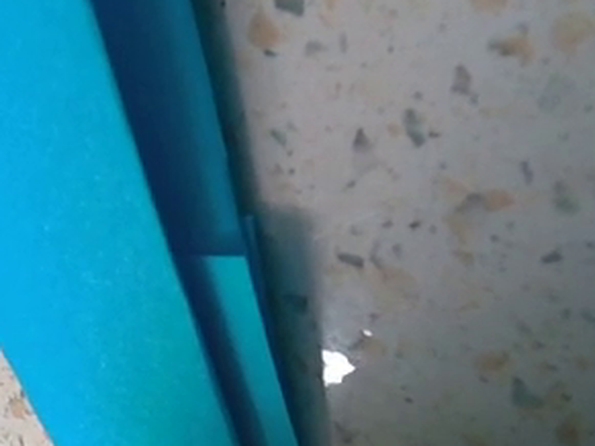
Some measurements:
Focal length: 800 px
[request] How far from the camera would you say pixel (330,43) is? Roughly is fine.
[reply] Roughly 7 centimeters from the viewpoint.
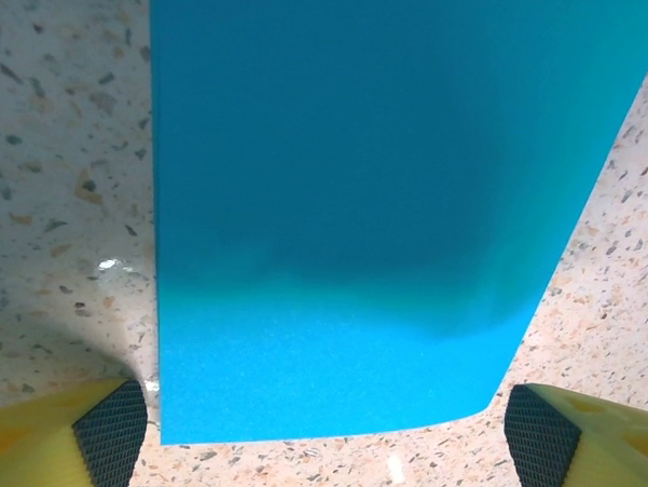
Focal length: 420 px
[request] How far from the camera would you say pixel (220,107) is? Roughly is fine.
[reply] Roughly 7 centimeters from the viewpoint.
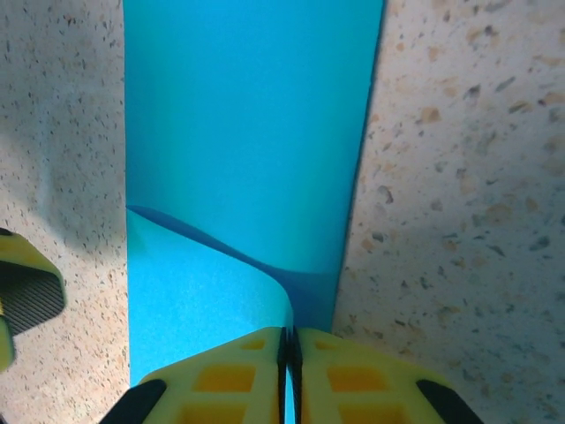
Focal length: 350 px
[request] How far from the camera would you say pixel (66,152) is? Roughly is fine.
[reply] Roughly 16 centimeters from the viewpoint.
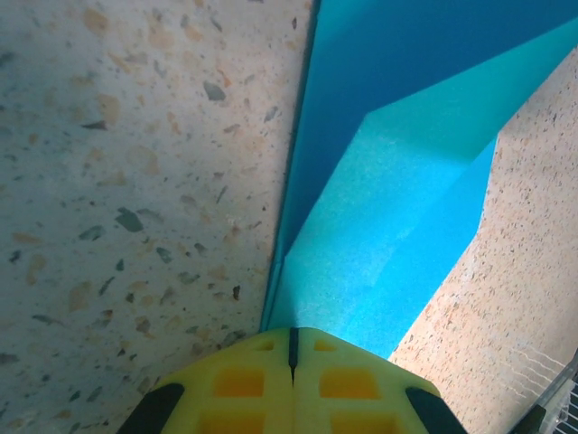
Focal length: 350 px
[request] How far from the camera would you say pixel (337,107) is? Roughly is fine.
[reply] Roughly 7 centimeters from the viewpoint.
